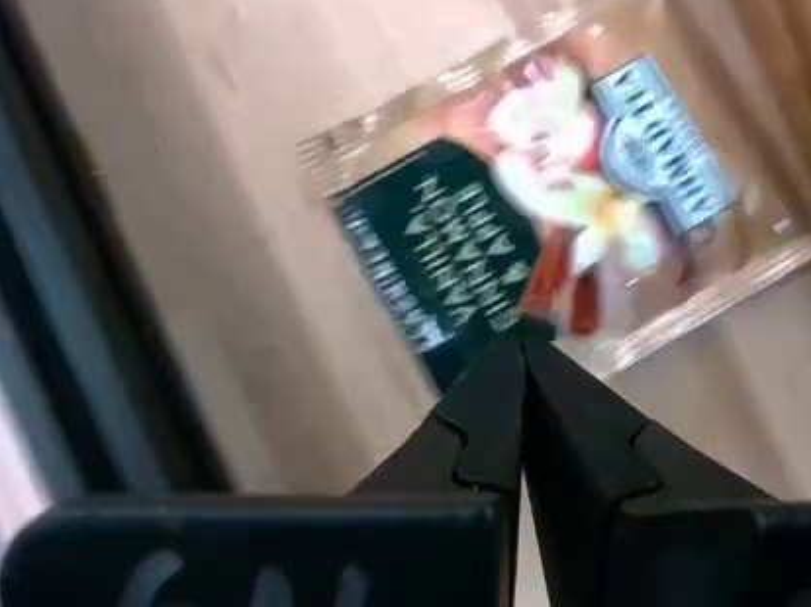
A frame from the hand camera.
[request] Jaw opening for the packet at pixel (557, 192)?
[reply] 7.7 cm
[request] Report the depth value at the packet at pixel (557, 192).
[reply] 12.1 cm
